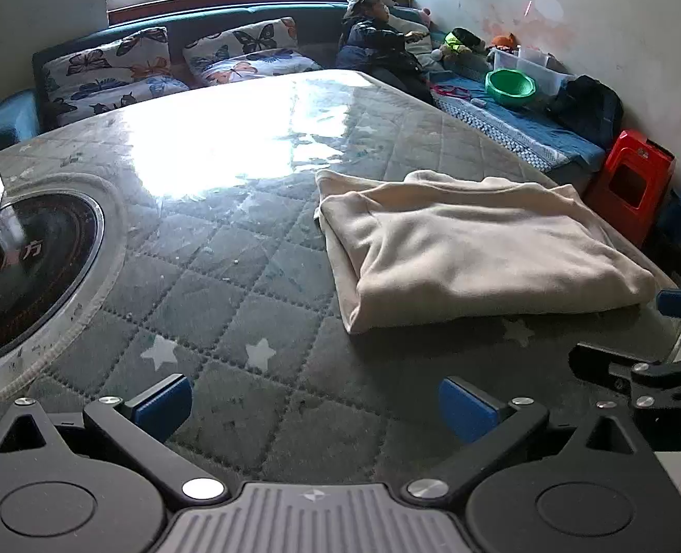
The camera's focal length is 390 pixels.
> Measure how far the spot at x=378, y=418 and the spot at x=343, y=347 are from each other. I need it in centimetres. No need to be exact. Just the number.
5
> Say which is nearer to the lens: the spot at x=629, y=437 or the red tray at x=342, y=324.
no red tray in view
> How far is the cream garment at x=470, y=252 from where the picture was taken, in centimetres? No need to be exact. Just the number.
26
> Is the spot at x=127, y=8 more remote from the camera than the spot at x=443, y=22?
no
